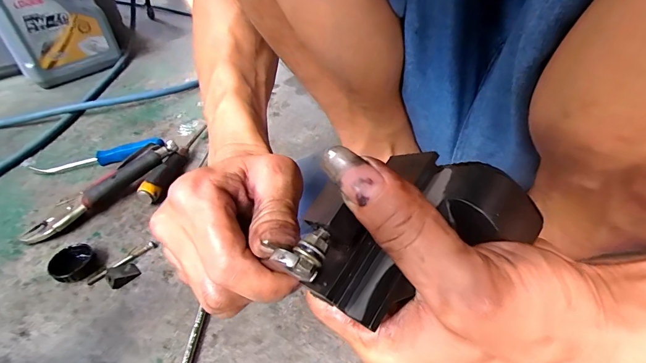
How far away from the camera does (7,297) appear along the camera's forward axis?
1.233 feet

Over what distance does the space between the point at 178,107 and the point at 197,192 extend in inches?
23.00

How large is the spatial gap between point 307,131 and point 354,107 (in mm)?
323

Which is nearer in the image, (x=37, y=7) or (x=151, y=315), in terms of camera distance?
(x=151, y=315)

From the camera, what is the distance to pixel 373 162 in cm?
12.9

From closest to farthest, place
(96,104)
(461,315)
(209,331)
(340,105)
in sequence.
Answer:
(461,315), (340,105), (209,331), (96,104)

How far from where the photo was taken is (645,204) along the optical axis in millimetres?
149

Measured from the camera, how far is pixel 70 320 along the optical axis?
1.150 feet

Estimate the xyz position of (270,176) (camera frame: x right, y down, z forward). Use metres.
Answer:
(-0.028, -0.002, 0.181)

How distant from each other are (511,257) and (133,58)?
1.013m

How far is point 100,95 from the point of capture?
73.2 centimetres

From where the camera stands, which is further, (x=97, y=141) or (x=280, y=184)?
(x=97, y=141)

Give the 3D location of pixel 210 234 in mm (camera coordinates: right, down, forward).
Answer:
(-52, 24, 158)

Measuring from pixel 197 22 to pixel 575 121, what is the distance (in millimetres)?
303

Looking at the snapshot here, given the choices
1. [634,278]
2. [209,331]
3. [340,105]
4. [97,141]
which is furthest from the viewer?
[97,141]

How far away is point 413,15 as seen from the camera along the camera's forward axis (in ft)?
0.658

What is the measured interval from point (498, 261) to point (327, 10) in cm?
14.9

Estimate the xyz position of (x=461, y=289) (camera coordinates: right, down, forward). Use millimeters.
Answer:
(45, 35, 113)

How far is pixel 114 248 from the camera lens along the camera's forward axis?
1.389ft

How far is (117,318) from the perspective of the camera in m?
0.354

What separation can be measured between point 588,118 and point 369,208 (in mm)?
82

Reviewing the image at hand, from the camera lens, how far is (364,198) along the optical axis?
0.420 feet

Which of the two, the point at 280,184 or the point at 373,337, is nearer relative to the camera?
the point at 373,337
